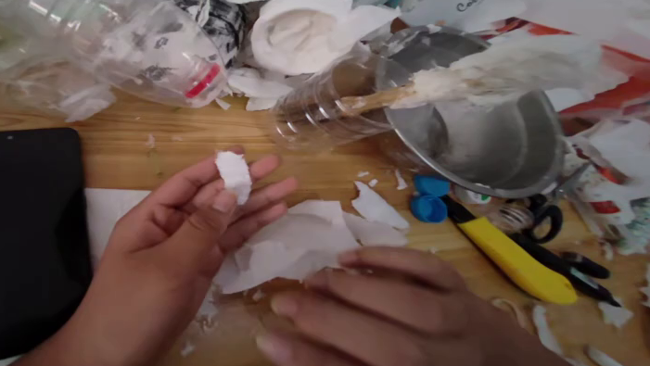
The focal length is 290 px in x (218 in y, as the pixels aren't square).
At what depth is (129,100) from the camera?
7.06 inches

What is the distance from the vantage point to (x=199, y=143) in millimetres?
207

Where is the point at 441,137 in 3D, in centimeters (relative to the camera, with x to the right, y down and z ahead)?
(11.5, -6.7, 35.6)

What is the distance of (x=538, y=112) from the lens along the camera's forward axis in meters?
0.34

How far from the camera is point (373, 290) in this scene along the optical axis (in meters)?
0.15

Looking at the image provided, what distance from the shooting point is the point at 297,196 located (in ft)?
0.83

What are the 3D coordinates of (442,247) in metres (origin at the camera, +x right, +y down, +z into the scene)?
(0.093, 0.069, 0.324)

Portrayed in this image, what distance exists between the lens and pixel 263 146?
23.9 cm

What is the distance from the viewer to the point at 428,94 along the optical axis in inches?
6.97

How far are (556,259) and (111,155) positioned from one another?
0.42m

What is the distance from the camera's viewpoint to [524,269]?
0.35m

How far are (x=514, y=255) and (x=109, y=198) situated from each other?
346 millimetres

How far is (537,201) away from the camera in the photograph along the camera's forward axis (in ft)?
1.29

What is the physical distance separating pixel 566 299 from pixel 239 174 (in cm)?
33.9

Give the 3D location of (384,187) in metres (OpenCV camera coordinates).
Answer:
(0.048, 0.002, 0.302)
